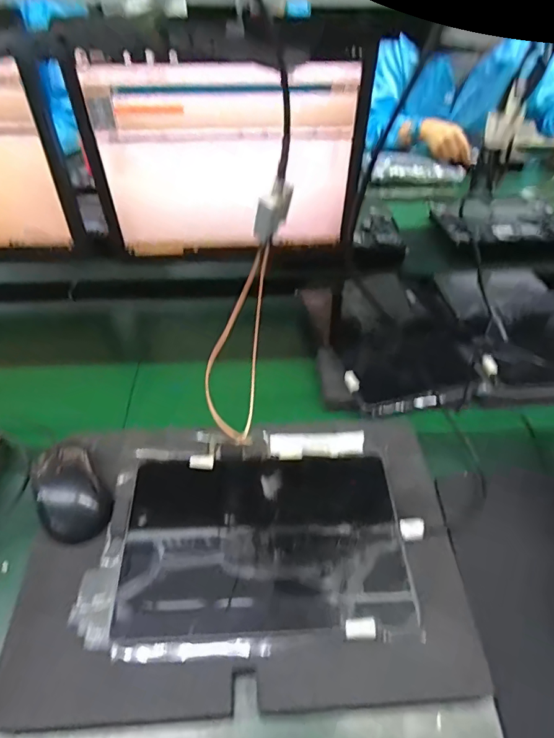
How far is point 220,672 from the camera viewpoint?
35.5 centimetres

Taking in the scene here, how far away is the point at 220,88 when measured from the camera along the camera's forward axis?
0.534 metres

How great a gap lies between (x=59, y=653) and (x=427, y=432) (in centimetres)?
41.1

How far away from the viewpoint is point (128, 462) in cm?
47.5

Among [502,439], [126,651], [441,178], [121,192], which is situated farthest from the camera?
[441,178]

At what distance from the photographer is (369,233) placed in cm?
82.5

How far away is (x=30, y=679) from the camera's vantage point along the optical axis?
0.353 metres

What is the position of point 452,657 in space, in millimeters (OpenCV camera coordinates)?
(140, 230, 358)

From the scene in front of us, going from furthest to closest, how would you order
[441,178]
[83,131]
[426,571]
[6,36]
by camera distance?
[441,178] → [83,131] → [426,571] → [6,36]

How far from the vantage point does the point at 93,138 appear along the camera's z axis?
0.560m

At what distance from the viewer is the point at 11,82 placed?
534 millimetres

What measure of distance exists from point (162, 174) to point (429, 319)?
1.413ft

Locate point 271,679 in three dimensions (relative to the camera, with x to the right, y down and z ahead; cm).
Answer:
(-0.4, 24.4, 35.2)

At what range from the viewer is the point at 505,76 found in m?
1.113

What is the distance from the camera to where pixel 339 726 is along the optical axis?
0.349m

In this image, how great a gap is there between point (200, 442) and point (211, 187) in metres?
0.364

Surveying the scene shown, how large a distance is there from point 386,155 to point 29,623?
3.532ft

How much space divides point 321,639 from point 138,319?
0.576 meters

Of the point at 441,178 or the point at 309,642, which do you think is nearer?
the point at 309,642

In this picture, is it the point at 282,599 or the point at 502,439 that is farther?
the point at 502,439

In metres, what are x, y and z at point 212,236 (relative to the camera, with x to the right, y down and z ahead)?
(-0.098, -0.202, 0.683)

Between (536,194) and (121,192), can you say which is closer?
(121,192)

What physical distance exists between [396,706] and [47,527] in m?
0.336
